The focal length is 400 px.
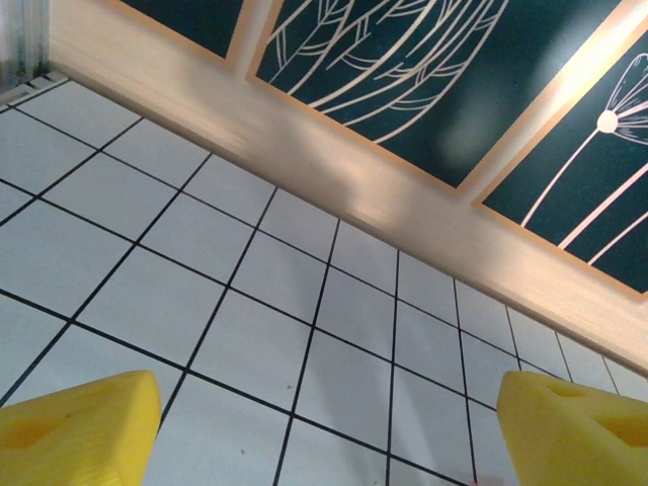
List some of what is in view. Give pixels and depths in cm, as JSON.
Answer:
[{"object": "back wooden rail", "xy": [334, 172], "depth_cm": 56.5}]

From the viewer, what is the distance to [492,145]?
0.509m

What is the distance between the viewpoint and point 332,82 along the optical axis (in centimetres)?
49.2

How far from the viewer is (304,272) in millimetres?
474

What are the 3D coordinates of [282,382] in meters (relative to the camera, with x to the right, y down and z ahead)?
(-0.036, 0.126, 0.368)

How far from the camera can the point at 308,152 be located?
1.811 ft

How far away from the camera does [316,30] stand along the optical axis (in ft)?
1.509

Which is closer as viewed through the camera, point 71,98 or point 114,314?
point 114,314

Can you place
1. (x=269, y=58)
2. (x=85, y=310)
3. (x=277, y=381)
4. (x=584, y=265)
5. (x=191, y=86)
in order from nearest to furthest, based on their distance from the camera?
(x=85, y=310) → (x=277, y=381) → (x=269, y=58) → (x=191, y=86) → (x=584, y=265)

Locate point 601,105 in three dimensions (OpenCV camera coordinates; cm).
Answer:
(32.4, -16.2, 45.9)

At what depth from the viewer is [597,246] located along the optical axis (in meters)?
0.573

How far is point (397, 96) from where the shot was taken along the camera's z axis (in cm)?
49.1

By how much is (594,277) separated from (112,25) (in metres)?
0.757

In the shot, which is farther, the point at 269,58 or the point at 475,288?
the point at 475,288

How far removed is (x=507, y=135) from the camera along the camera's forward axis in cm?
49.7

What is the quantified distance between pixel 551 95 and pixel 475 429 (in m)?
0.389

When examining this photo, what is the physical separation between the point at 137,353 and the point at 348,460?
0.660ft

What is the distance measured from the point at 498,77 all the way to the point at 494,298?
0.339 metres
